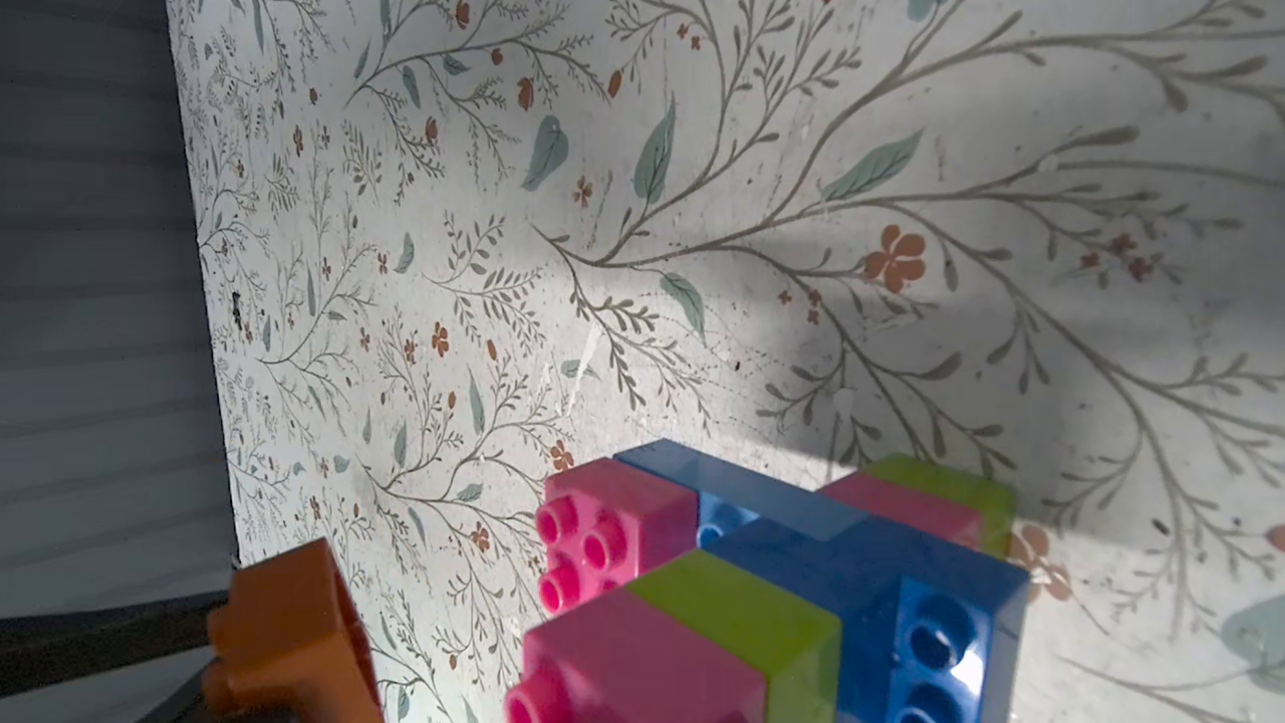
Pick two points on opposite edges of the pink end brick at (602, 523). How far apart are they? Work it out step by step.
True size: about 3.5 cm
Opposite edges: (546, 548), (684, 488)
Size in the image = sqrt((684 - 546)^2 + (548 - 488)^2) = 150 px
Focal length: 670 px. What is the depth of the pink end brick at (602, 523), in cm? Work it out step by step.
Depth = focal length * true size / size in the image = 670 * 3.5 / 150 = 15.6 cm
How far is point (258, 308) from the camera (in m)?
0.538
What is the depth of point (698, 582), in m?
0.115
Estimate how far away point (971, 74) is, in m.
0.154
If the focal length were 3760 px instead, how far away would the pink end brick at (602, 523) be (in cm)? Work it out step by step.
Depth = focal length * true size / size in the image = 3760 * 3.5 / 150 = 87.7 cm
